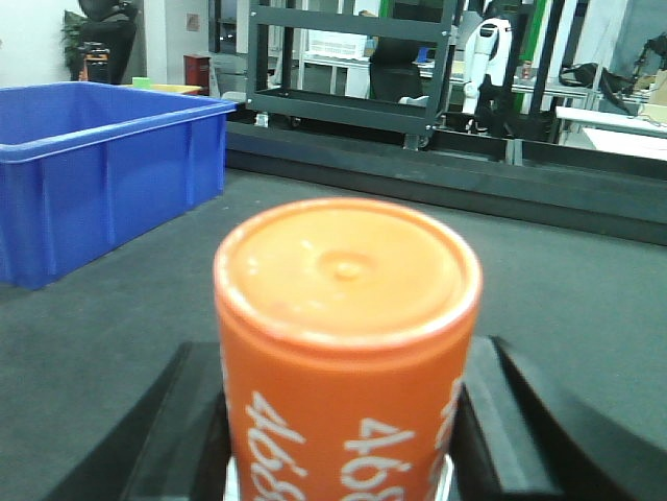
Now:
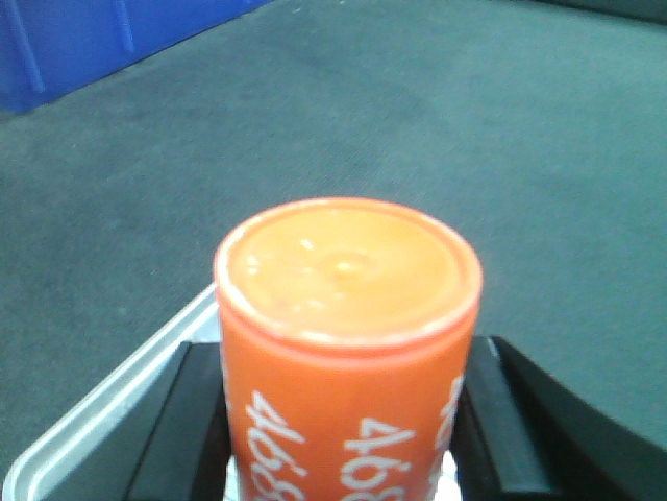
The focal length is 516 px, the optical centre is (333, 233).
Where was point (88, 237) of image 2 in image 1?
[102, 365]
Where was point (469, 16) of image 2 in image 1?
hidden
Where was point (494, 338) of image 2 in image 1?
on the gripper
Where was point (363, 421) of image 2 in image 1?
moved
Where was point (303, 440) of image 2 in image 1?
moved
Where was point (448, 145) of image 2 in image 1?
hidden
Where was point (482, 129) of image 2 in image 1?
hidden
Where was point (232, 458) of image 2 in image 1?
on the gripper
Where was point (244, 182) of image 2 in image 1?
[200, 326]
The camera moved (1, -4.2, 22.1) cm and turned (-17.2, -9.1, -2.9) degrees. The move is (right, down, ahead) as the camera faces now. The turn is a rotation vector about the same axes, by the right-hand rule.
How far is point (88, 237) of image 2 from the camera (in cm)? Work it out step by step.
Same point in image 1: (102, 365)
Lens distortion: small
With the camera's turn undone = (102, 365) rotated by (17.2, 9.1, 2.9) degrees = (198, 195)
Disparity in x = 198 - 88 = 110 px
Pixels from centre = 198 - 333 = -135 px
Depth = (focal length × move right - pixels from centre × move ahead) / disparity = (516 × 1 - (-135) × 22.1) / 110 = (516 - (-2983.5)) / 110 = 3499.5 / 110 = 31.8 cm
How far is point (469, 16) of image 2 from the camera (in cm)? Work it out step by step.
Same point in image 1: hidden, so can't triangulate
Estimated depth ≈ 69.1 cm
